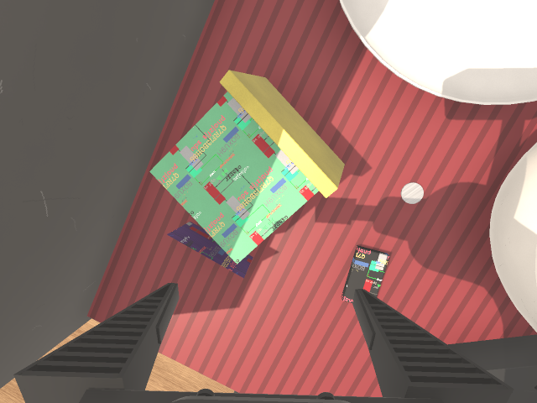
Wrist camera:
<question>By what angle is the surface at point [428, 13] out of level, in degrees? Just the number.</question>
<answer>0</answer>
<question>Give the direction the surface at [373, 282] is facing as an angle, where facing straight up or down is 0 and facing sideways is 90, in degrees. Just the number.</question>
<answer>0</answer>
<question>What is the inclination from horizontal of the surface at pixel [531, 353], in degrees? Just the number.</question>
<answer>90</answer>
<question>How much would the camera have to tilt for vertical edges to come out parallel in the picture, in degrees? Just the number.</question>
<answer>81</answer>
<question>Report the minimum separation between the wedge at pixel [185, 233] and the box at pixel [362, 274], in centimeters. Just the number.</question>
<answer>9.5</answer>
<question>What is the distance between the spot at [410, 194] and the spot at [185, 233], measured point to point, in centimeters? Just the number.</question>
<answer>21.1</answer>
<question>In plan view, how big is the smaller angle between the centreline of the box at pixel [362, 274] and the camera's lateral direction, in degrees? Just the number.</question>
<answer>76</answer>
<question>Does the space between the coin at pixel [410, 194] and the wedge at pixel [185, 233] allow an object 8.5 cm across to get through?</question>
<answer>yes</answer>
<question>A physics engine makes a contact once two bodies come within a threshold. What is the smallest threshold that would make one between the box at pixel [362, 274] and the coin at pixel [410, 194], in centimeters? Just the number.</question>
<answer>5.2</answer>
